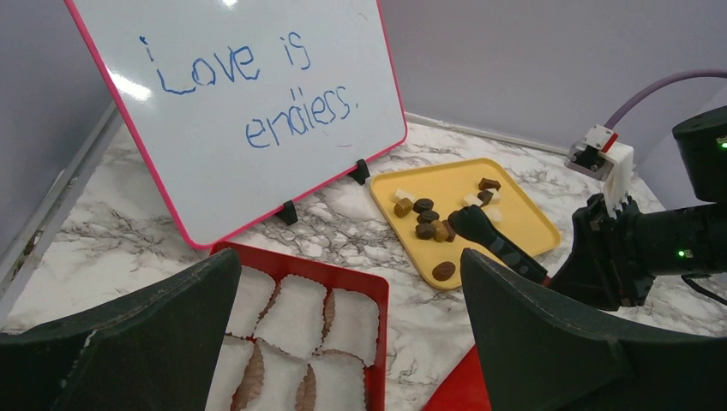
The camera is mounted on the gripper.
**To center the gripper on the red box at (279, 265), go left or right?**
Left.

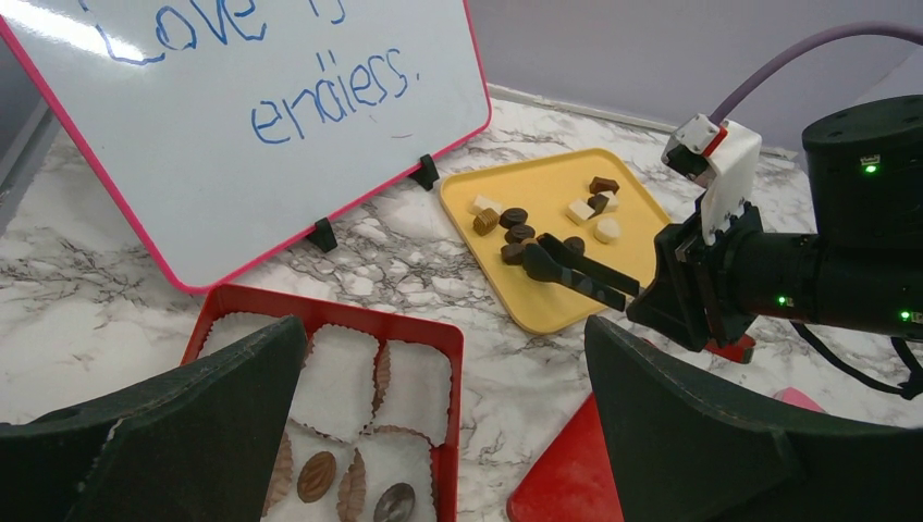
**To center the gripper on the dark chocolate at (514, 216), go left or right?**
Right.

